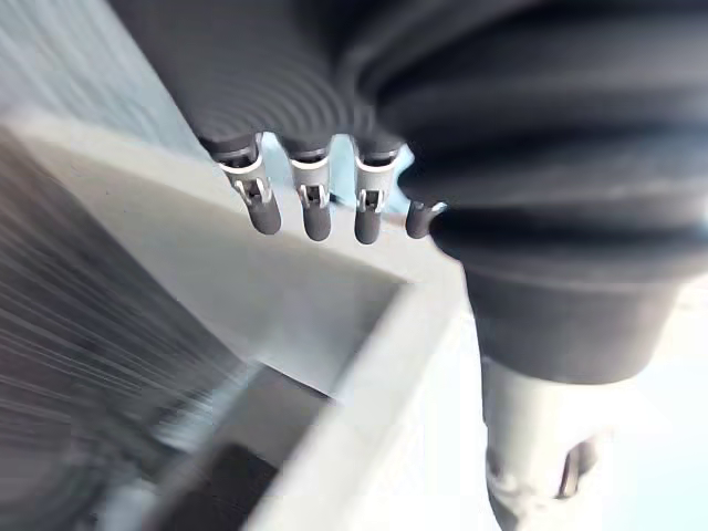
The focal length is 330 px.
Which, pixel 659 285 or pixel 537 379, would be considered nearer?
pixel 659 285

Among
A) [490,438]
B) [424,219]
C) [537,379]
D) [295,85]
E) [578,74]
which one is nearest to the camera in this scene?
[578,74]

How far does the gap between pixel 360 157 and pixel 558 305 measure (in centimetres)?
9.9

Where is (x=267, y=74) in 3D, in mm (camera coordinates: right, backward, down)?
(-20, -69, -40)

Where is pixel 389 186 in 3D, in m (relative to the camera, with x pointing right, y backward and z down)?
(0.012, -0.159, -0.041)

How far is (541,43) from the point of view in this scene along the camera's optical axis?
46 millimetres

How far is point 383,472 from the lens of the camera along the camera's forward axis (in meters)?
0.184

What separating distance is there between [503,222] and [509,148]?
0.050 ft

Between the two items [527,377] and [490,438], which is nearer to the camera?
[527,377]

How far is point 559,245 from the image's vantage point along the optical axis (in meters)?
0.063

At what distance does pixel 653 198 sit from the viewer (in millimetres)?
55

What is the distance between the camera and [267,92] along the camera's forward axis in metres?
0.073

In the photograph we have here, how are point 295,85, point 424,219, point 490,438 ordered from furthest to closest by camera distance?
point 424,219 > point 490,438 > point 295,85

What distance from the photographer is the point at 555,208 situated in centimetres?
6.0

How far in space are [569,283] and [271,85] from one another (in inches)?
2.90

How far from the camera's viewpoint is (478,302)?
0.090 metres

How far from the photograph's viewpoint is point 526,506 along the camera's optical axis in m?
0.136

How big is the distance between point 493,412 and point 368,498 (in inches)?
4.11

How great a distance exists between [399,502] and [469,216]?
224mm

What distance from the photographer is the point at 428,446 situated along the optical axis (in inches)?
9.18

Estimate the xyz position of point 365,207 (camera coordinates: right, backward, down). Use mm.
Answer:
(1, -168, -33)

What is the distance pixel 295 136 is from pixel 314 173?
0.065 m

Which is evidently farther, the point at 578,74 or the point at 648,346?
the point at 648,346
